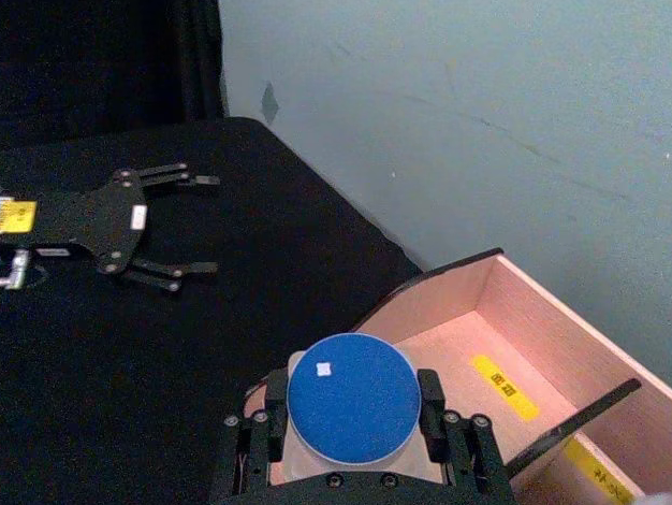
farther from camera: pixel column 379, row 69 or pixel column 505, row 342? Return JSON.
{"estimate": "pixel column 379, row 69"}
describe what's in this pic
A wrist camera view shows black gripper fingers holding a round blue-topped container over a pinkish divided box with yellow labels, with another robot gripper on a black-covered table to the left and a pale wall behind.
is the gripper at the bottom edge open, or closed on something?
Closed on an object
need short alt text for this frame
Robot gripper holding blue-topped container near box
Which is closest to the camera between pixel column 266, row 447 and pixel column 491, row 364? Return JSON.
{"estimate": "pixel column 266, row 447"}
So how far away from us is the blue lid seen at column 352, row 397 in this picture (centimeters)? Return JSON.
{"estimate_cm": 14.6}
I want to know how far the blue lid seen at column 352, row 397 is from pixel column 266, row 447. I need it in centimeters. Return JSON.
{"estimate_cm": 3.5}
